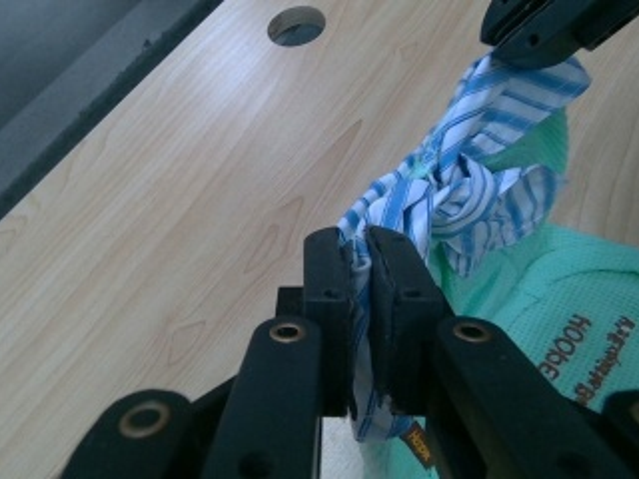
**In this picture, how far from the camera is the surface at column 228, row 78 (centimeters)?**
Roughly 34 cm

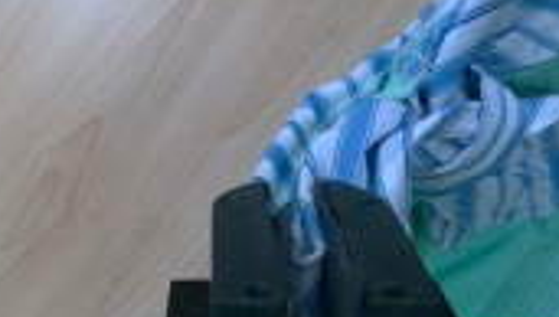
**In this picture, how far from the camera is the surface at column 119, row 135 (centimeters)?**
Roughly 26 cm

